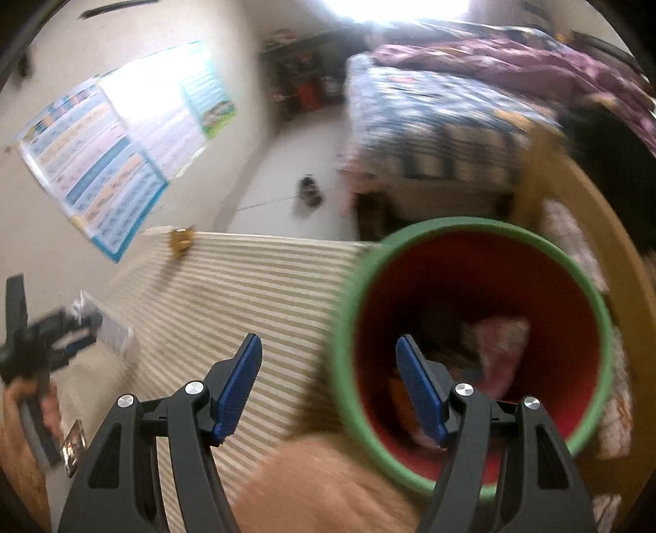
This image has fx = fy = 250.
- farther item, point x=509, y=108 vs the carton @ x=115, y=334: point x=509, y=108
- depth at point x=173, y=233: 13.6 inches
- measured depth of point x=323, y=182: 45.6 inches
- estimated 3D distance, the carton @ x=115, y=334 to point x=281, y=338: 10.9 inches
